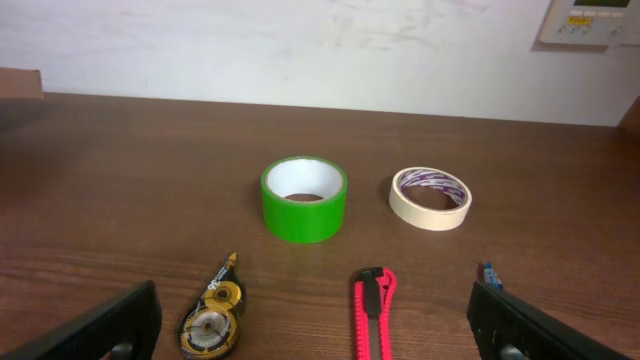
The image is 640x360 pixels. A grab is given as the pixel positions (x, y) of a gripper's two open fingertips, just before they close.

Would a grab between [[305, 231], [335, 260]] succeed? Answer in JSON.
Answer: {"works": false, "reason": "finger_hits_object"}

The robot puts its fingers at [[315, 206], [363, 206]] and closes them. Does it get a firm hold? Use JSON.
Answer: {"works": true}

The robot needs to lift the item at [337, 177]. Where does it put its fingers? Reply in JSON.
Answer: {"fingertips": [[307, 197], [363, 196]]}

